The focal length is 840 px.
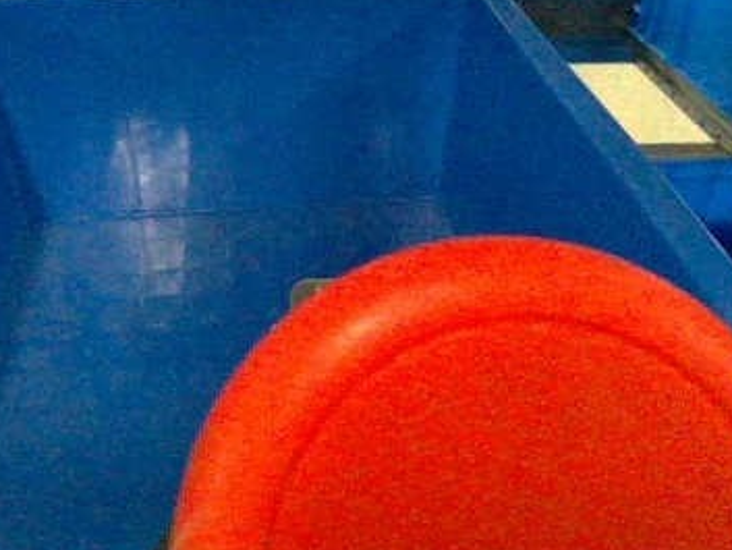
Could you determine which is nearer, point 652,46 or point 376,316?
point 376,316

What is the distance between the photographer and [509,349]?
0.066m

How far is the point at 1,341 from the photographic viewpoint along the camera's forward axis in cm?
49.9

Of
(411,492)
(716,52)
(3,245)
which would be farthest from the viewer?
(716,52)

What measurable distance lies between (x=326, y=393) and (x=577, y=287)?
0.071 feet

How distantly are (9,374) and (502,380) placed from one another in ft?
1.557

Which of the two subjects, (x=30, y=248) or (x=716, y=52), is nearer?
(x=30, y=248)

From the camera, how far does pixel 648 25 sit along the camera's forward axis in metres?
0.961

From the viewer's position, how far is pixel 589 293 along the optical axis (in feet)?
0.222

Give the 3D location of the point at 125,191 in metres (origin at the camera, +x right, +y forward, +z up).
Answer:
(-0.175, 0.597, 0.060)

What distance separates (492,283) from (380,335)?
0.010 m

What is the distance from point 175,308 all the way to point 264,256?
0.251ft

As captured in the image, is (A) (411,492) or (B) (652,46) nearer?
(A) (411,492)

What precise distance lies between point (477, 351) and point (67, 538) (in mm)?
388

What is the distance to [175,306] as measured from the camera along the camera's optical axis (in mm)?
535

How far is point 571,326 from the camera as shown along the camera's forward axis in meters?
0.066

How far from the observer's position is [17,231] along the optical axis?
55.9 centimetres

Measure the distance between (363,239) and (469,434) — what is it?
531 millimetres

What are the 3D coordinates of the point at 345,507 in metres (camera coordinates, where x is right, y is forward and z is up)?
(-0.002, 0.065, -0.018)

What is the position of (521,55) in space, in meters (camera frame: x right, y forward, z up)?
(0.083, 0.455, 0.119)

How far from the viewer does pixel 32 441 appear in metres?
0.446

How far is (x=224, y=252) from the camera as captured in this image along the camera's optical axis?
0.578m

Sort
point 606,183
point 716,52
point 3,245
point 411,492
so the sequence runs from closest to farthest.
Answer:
point 411,492
point 606,183
point 3,245
point 716,52
